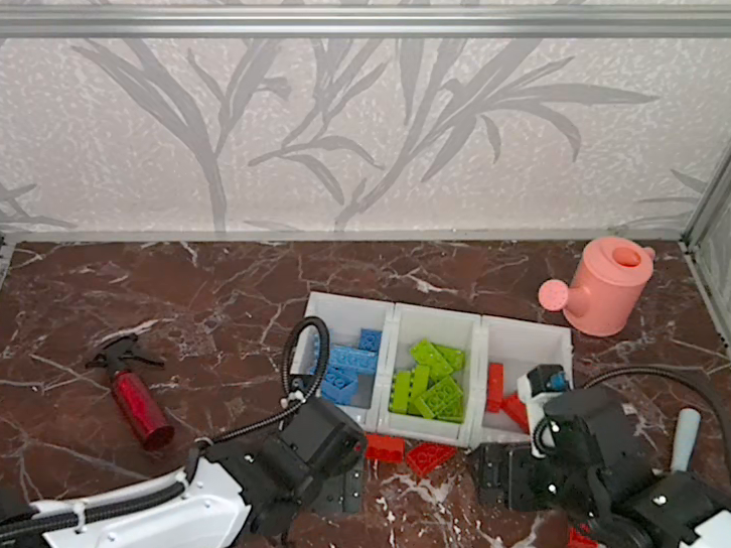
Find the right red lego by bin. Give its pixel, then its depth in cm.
(423, 459), 95.3 cm
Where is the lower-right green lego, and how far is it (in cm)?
(421, 404), 96.8 cm
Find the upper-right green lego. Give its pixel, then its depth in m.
(426, 353), 1.058 m
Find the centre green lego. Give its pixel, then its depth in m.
(445, 400), 0.982 m
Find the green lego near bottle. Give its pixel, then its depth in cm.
(402, 382), 101.3 cm
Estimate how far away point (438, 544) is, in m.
0.90
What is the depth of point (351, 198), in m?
1.22
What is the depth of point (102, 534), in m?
0.49
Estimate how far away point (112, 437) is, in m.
0.99
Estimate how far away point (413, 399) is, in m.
0.99
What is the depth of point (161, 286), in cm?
117.4
